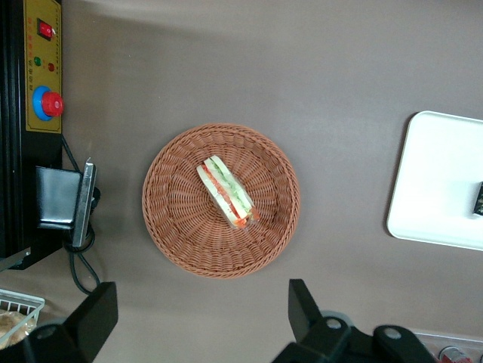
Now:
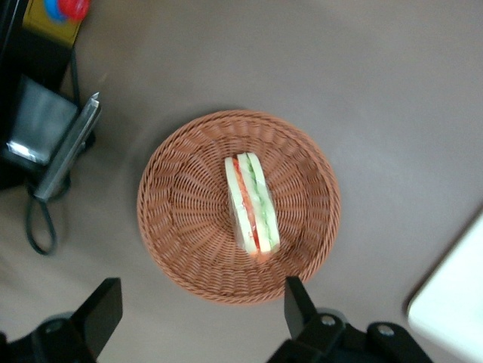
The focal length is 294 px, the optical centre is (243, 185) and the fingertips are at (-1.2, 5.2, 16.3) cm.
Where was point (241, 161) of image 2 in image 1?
[207, 164]
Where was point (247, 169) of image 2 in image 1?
[214, 167]
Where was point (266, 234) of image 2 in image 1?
[241, 205]
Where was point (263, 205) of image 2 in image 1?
[232, 187]
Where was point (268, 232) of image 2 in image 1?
[241, 203]
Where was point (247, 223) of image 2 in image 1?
[225, 203]
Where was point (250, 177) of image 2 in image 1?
[218, 172]
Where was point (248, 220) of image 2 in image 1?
[225, 201]
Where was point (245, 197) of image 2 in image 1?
[218, 187]
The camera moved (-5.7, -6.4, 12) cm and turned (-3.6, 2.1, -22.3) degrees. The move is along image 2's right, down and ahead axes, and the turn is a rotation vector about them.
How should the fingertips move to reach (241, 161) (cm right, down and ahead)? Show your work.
Same point in image 1: (207, 164)
Lens distortion: small
With the camera's turn undone = (207, 164) rotated by (3.6, -2.1, 22.3) degrees = (210, 131)
Disparity in x = 210 − 241 = -31 px
Pixels from centre = 210 − 243 = -33 px
Depth = (focal length × move right − pixels from centre × move ahead) / disparity = (294 × (-5.7) − (-33) × 12) / (-31) = (-1675.8 − (-396)) / (-31) = -1279.8 / (-31) = 41.3 cm
Right of the camera = (x − centre x) × depth / focal length = (241 − 243) × 41.3 / 294 = -0.3 cm
Down from the camera = (y − centre y) × depth / focal length = (161 − 185) × 41.3 / 294 = -3.4 cm
From the fingertips = (right, down, depth) − fingertips = (-0.3, -3.4, 41.3) − (-1.2, 5.2, 16.3) = (0.9, -8.6, 25.0) cm
Would closing now pinch that exact spot? no
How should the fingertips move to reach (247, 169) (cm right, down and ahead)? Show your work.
Same point in image 1: (214, 167)
Lens distortion: small
With the camera's turn undone = (214, 167) rotated by (3.6, -2.1, 22.3) degrees = (216, 137)
Disparity in y = 137 − 169 = -32 px
Pixels from centre = 137 − 185 = -48 px
Depth = (focal length × move down − pixels from centre × move ahead) / disparity = (294 × (-6.4) − (-48) × 12) / (-32) = (-1881.6 − (-576)) / (-32) = -1305.6 / (-32) = 40.8 cm
Right of the camera = (x − centre x) × depth / focal length = (247 − 243) × 40.8 / 294 = 0.6 cm
Down from the camera = (y − centre y) × depth / focal length = (169 − 185) × 40.8 / 294 = -2.2 cm
From the fingertips = (right, down, depth) − fingertips = (0.6, -2.2, 40.8) − (-1.2, 5.2, 16.3) = (1.8, -7.4, 24.5) cm
Would closing now pinch that exact spot? no
